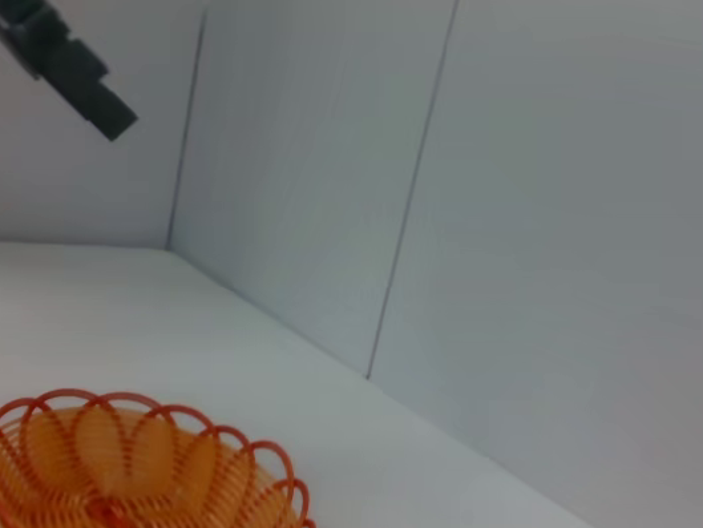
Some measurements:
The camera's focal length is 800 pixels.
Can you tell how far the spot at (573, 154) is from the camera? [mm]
500 mm
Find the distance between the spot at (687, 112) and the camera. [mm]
441 mm
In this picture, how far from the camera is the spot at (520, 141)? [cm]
53.3 cm
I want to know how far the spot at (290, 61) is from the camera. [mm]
744 mm
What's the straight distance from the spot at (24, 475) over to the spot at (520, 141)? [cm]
35.4 cm
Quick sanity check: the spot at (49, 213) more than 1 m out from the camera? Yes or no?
No
